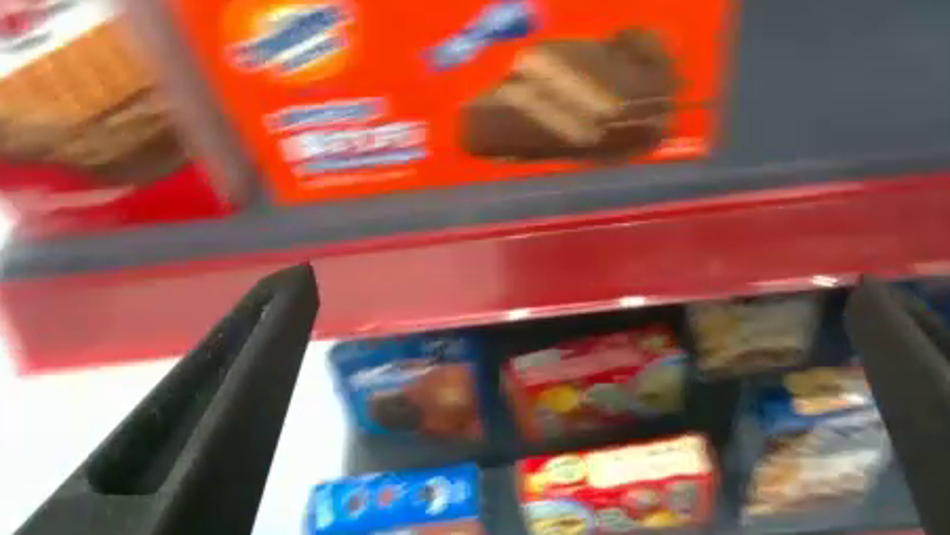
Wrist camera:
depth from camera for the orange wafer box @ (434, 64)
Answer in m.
Roughly 0.254 meters.
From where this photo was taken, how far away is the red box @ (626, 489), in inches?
Roughly 22.4 inches from the viewpoint.
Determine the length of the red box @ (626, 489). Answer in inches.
I make the red box @ (626, 489) about 6.3 inches.
